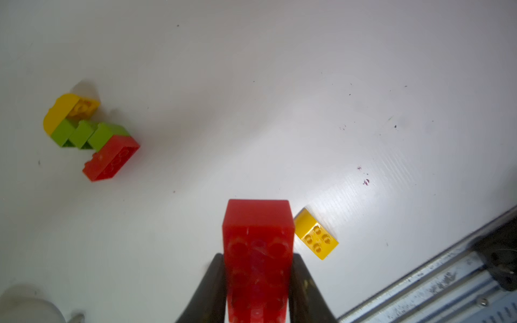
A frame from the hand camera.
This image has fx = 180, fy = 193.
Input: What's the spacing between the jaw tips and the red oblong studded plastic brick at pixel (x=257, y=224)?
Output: approx. 32mm
